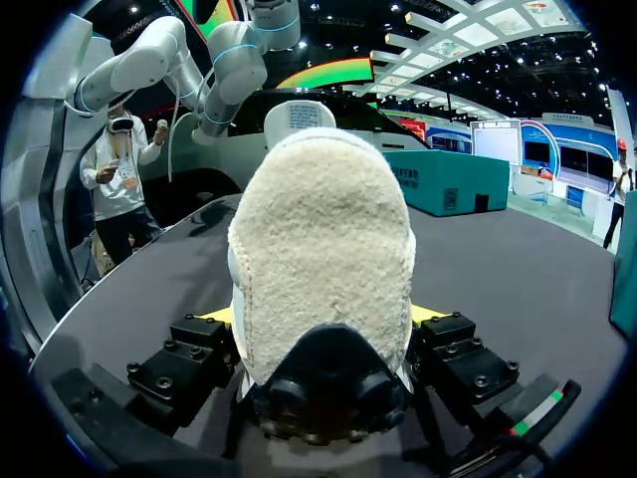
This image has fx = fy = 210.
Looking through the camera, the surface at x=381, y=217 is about 0.066 meters away.
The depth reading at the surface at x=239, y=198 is 0.772 meters.
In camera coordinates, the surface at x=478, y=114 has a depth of 5.563 meters.
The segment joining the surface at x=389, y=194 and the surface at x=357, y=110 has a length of 2.896 meters.
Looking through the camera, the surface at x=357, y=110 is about 2.463 meters away.
